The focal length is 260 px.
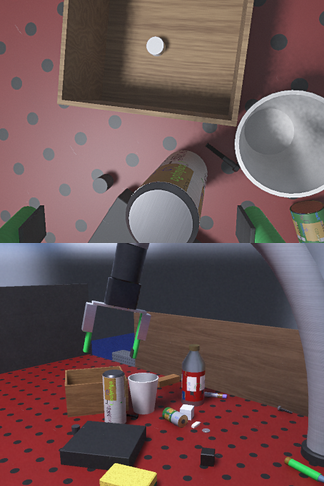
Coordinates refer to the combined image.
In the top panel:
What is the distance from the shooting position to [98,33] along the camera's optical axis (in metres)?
0.294

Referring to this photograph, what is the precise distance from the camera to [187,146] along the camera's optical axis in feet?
1.012

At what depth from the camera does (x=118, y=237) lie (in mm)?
300

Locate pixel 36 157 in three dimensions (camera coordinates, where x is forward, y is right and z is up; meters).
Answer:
(0.353, -0.167, -0.048)

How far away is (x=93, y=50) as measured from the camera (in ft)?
0.945

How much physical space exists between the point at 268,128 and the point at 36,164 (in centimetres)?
29.7

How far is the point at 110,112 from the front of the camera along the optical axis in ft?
1.069

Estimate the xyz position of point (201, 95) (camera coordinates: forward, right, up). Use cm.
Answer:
(29.8, 4.5, 3.0)

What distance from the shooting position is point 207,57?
0.293m

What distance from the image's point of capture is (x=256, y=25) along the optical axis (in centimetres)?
28.3

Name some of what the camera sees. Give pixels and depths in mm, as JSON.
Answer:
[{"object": "can", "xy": [168, 205], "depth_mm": 178}, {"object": "bolt", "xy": [224, 158], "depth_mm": 293}, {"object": "cap", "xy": [103, 183], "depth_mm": 313}, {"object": "bin", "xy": [167, 8], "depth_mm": 299}, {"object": "cup", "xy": [292, 144], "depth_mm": 275}, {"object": "battery", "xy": [315, 236], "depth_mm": 255}]

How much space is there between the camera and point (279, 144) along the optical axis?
283 millimetres
